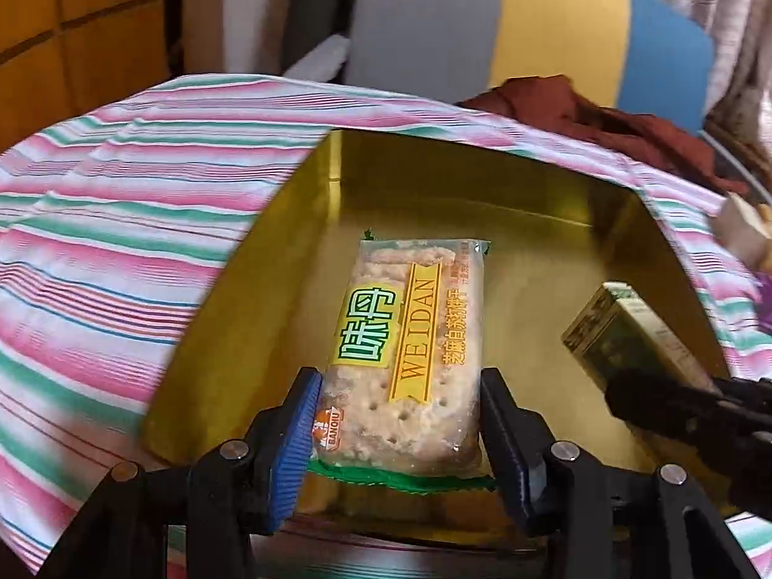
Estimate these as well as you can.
Can you estimate how wide the snack packet @ column 398, row 416 actually is? Reply in plain English.
4.7cm
Compute the depth of the snack packet @ column 398, row 416 in camera coordinates. Reply in plain English.
Estimated at 10.3cm.
